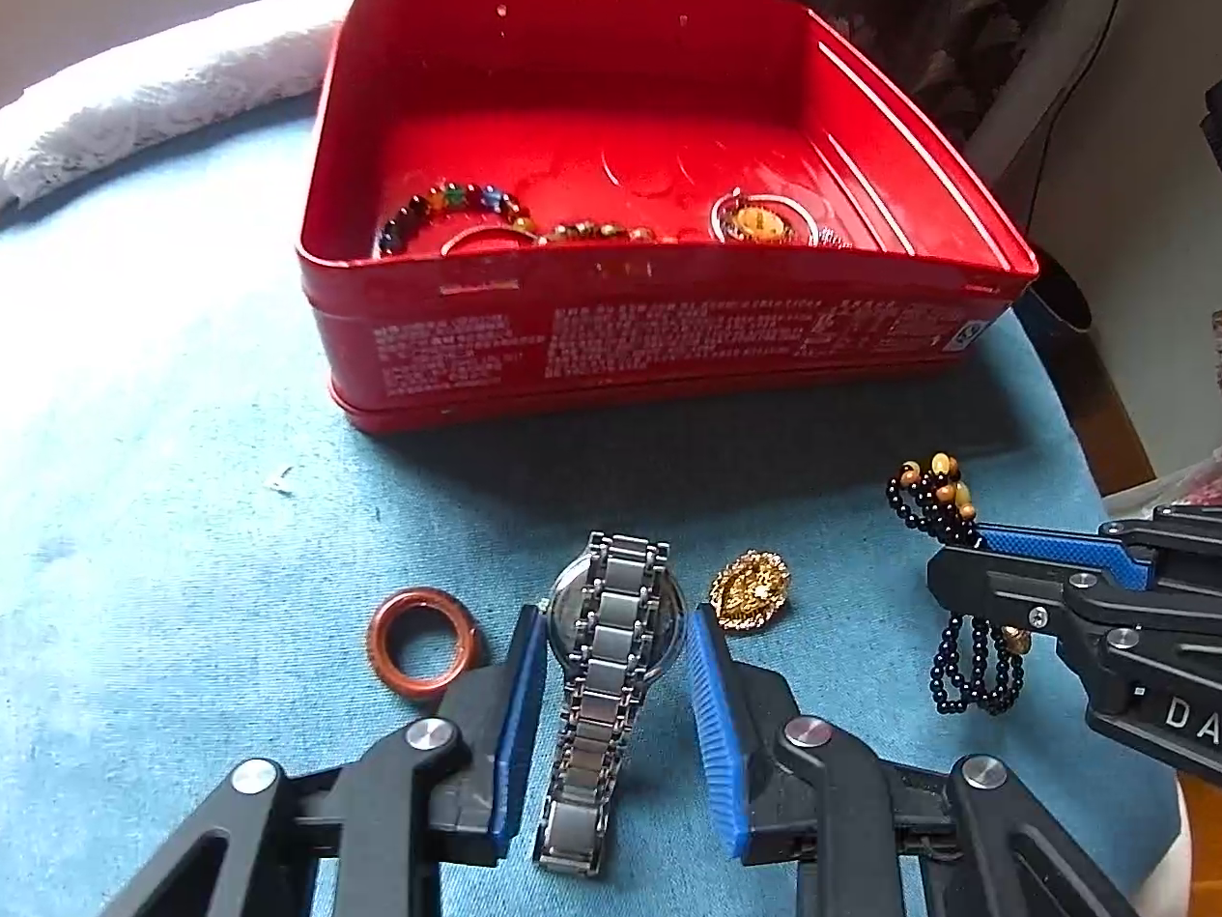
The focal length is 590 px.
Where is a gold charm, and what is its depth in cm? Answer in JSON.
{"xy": [748, 593], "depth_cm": 16.2}
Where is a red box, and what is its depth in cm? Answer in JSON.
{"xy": [586, 92], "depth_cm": 27.3}
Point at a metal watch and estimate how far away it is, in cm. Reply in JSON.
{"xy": [613, 611], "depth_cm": 12.0}
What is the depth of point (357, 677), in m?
0.136
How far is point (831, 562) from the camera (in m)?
0.178
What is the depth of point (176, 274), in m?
0.176
